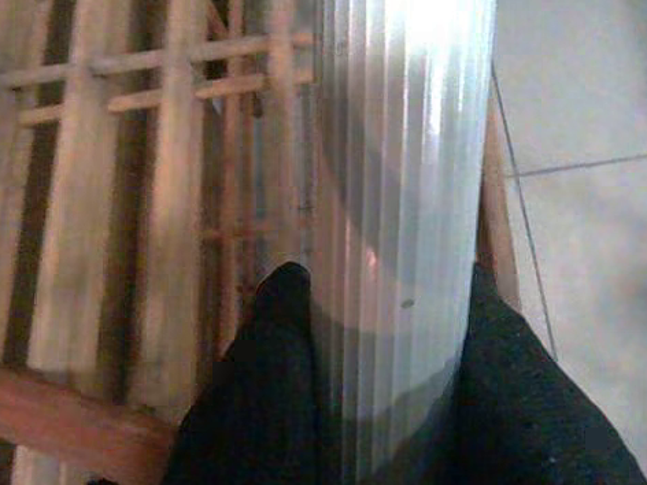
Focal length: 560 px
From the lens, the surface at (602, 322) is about 58.6 centimetres away.
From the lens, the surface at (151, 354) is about 18.6 centimetres away.
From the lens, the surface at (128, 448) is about 15.8 centimetres away.
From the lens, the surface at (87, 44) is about 23.2 centimetres away.
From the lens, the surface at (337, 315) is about 6.7 centimetres away.
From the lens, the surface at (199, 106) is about 22.2 centimetres away.
